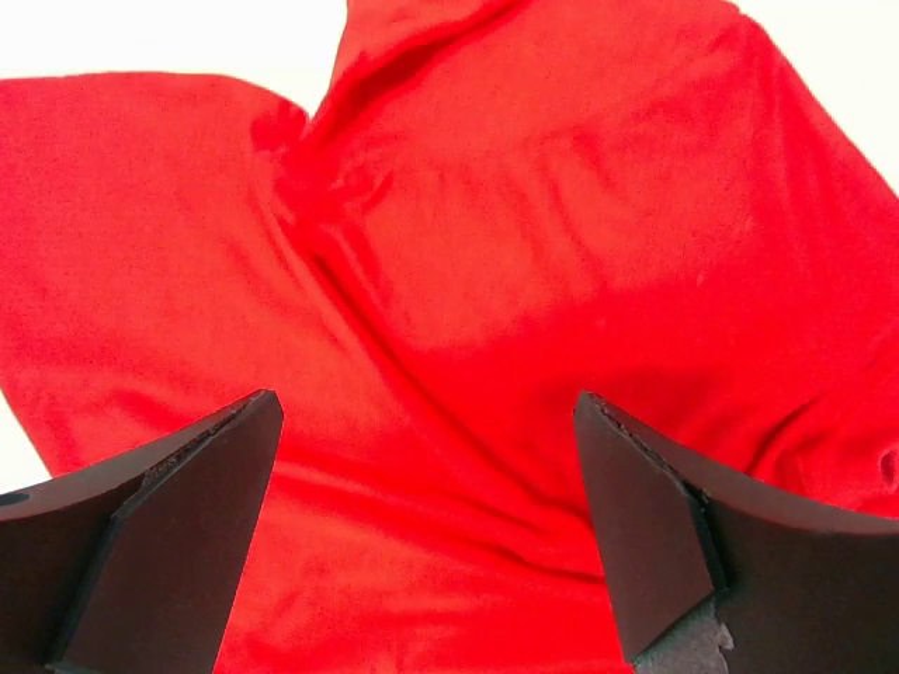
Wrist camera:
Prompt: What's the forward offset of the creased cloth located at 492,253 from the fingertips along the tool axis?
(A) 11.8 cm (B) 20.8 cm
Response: A

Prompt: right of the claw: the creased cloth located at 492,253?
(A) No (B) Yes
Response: B

